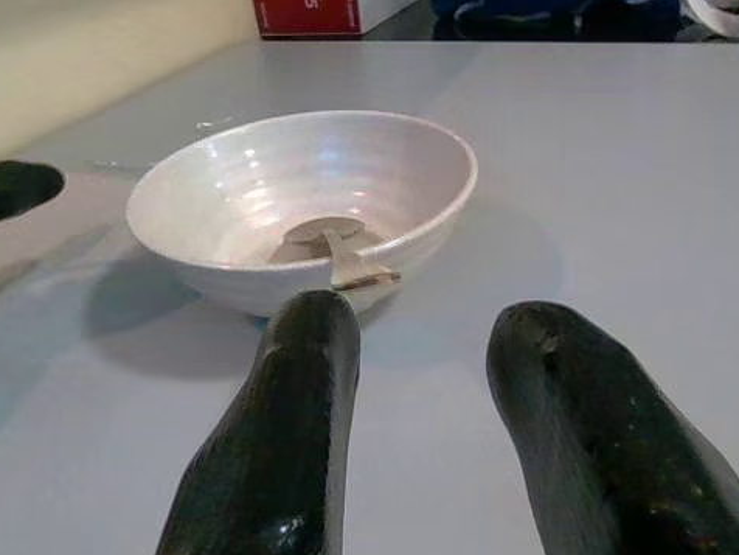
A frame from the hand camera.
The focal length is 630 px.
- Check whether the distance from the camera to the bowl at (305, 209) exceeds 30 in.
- no
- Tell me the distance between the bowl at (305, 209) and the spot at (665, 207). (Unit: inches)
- 8 in
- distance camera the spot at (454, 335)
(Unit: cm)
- 28 cm
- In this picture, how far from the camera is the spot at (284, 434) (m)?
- 0.06 m
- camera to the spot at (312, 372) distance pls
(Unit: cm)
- 7 cm
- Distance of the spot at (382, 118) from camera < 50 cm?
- yes
